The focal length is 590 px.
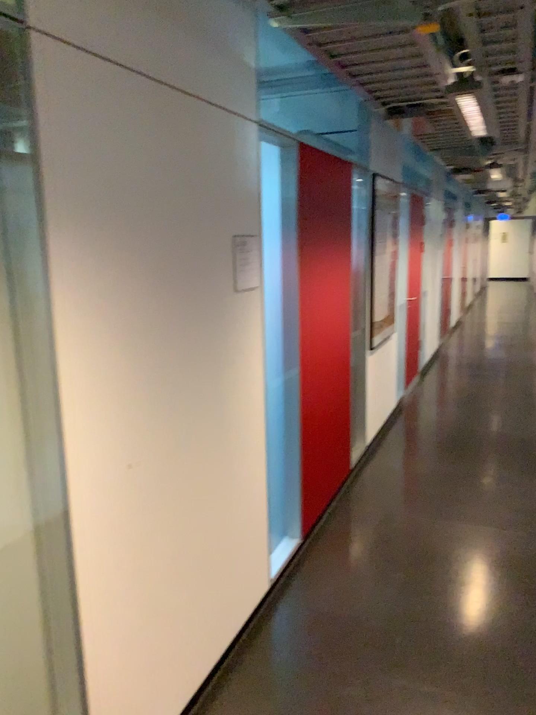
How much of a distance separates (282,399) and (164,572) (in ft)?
3.70

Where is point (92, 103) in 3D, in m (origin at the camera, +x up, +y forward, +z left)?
(0.60, 1.45, 0.43)

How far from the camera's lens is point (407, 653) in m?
2.41

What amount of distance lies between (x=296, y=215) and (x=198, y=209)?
3.23 feet

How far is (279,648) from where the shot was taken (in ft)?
8.06

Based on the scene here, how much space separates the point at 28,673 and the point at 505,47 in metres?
2.45

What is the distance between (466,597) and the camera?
2.77 metres

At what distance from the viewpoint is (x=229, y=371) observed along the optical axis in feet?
7.41

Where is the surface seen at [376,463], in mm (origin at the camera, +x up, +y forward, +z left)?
(-862, 4477, -832)

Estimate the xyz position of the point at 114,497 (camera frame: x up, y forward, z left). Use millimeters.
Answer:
(-407, 1633, 420)

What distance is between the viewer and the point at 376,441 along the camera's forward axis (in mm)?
4895

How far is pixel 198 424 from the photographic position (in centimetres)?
205

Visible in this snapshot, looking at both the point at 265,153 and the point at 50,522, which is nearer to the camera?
the point at 50,522

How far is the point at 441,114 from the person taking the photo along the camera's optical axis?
3115 mm

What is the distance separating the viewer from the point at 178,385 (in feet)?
6.28

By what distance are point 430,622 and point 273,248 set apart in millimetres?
1787

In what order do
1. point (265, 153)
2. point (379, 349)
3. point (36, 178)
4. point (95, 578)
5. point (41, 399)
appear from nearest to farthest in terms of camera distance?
point (36, 178)
point (41, 399)
point (95, 578)
point (265, 153)
point (379, 349)

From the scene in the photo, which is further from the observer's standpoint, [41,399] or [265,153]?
[265,153]

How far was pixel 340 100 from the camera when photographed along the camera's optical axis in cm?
438

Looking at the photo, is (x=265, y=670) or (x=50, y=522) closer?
(x=50, y=522)

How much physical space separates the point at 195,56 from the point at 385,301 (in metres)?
3.20

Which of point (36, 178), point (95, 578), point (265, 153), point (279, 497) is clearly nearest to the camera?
point (36, 178)

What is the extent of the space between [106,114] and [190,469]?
3.72 feet
